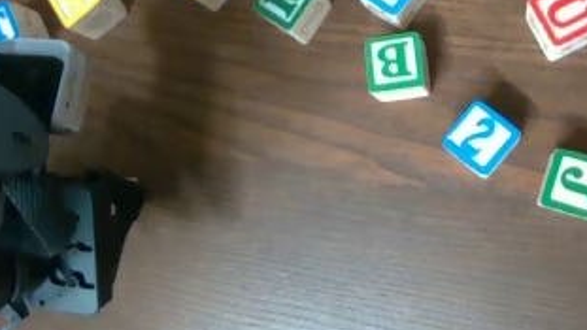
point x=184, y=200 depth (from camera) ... 15.5 inches
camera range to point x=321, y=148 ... 14.4 inches
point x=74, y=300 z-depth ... 12.0 inches
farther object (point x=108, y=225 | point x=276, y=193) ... point x=276, y=193
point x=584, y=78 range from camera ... 12.6 inches
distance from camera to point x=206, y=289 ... 15.2 inches
